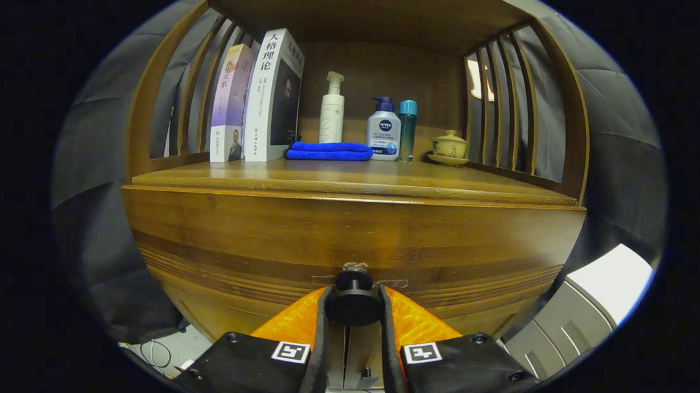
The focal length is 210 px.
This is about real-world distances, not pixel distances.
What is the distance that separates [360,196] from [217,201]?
110 mm

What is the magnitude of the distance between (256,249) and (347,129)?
1.296 feet

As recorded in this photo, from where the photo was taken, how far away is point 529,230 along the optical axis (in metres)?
0.143

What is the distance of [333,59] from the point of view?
423 mm

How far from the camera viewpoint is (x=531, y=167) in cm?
23.4

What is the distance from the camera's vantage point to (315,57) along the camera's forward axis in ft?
1.376

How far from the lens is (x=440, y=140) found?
39.2cm

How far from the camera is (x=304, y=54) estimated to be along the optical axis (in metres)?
0.415

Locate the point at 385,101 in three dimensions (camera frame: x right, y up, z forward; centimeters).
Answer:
(6.2, 20.0, 34.6)

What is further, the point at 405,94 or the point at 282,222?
the point at 405,94

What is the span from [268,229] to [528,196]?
0.734 feet

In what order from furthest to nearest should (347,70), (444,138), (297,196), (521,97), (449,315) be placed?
1. (347,70)
2. (444,138)
3. (521,97)
4. (449,315)
5. (297,196)

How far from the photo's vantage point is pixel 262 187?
0.145m

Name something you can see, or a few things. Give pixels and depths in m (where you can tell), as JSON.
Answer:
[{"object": "white pump bottle", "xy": [332, 108], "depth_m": 0.351}, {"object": "black round knob", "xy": [354, 298], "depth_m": 0.115}, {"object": "folded blue cloth", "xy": [328, 152], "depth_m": 0.314}, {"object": "saucer", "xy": [449, 161], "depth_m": 0.382}, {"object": "countertop", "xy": [356, 180]}, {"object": "blue-capped pump bottle", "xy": [383, 128], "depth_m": 0.353}]

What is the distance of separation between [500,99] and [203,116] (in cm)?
53.9

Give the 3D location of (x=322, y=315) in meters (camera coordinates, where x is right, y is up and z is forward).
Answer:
(-0.016, -0.075, 0.100)

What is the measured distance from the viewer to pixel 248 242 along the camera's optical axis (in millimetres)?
147

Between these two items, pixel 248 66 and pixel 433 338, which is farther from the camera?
pixel 248 66
